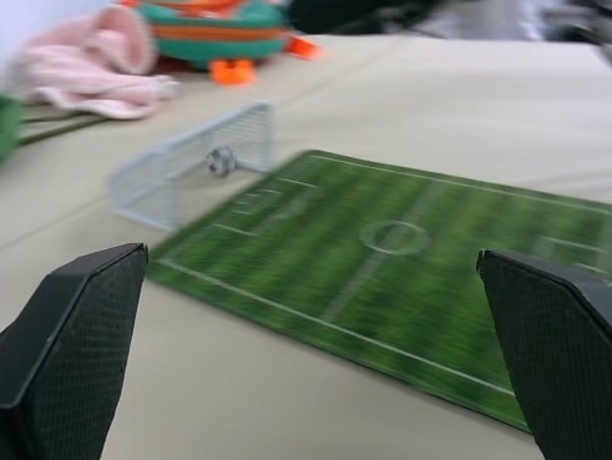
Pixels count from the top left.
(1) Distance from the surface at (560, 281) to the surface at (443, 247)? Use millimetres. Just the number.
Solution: 197
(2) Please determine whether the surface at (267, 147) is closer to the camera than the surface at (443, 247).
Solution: No
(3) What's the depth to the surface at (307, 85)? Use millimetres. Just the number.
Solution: 602
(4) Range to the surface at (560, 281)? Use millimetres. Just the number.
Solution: 80
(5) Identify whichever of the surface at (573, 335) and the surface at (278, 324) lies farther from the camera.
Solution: surface at (278, 324)
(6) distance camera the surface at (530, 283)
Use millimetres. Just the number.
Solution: 85
